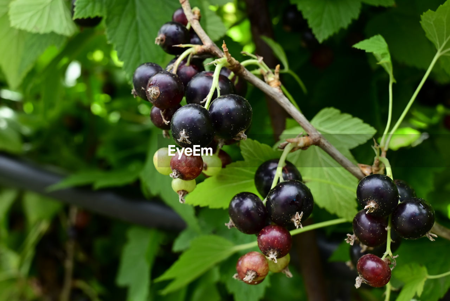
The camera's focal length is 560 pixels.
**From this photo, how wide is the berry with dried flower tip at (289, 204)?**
About 1.2cm across.

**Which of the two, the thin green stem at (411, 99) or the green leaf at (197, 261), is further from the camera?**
It's the green leaf.

